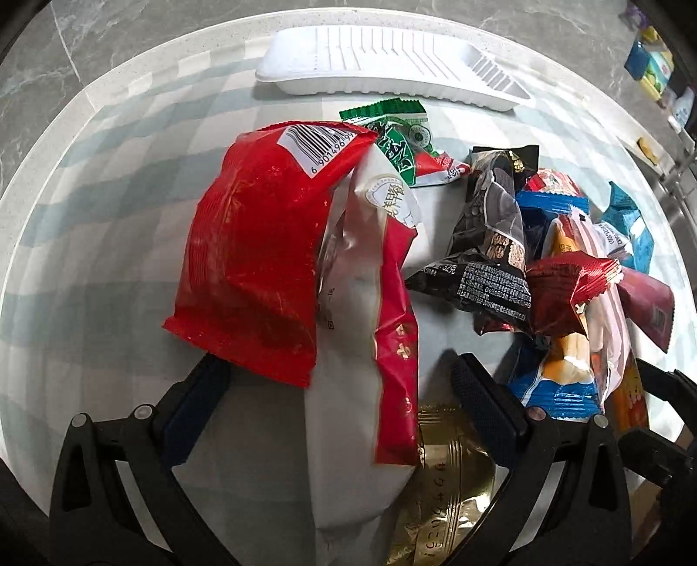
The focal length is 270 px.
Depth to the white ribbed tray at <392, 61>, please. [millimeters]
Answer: Looks like 244 mm.
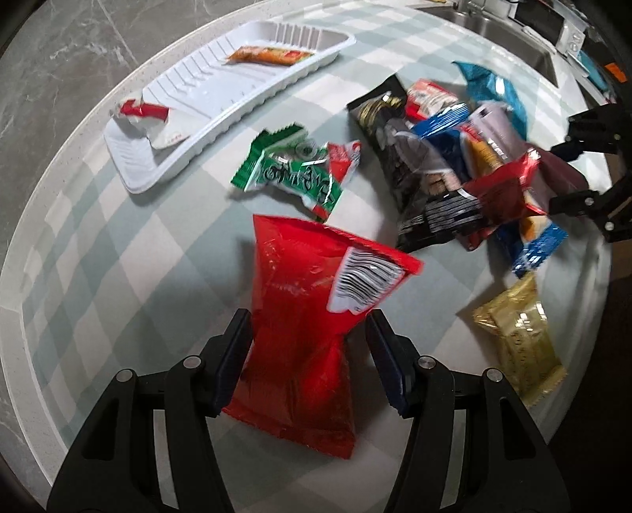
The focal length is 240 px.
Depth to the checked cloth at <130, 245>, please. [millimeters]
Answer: Looks like 172 mm.
